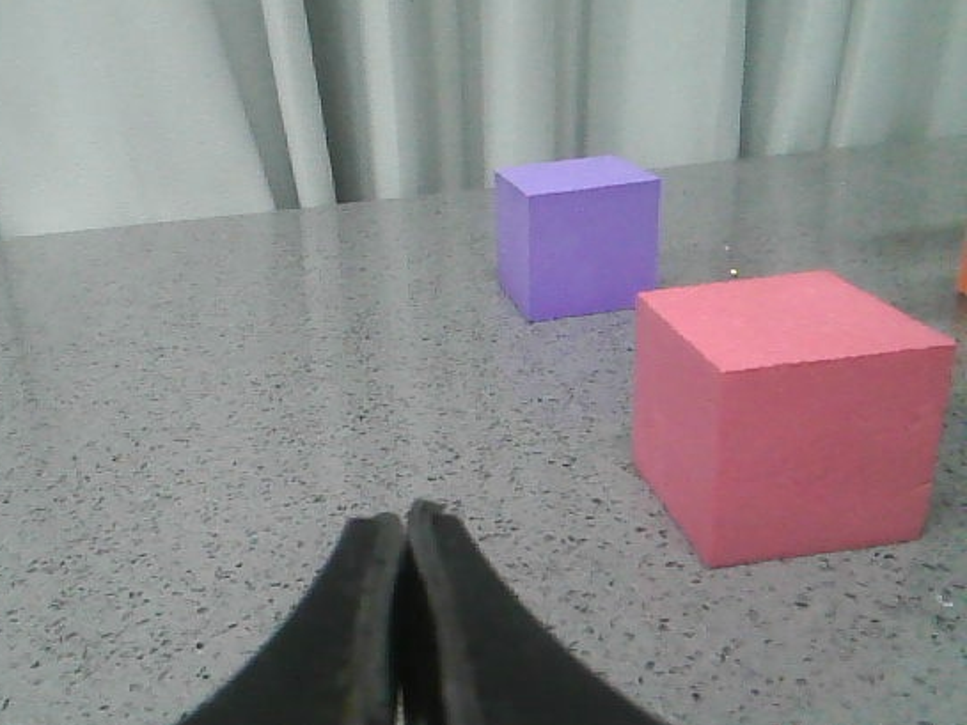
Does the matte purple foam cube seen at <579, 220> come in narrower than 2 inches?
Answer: no
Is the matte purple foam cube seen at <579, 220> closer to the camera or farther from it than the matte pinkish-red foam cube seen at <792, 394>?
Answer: farther
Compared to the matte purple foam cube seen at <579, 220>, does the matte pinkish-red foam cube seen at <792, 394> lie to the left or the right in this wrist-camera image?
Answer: right
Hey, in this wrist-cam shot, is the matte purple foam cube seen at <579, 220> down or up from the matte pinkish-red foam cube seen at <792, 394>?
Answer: up
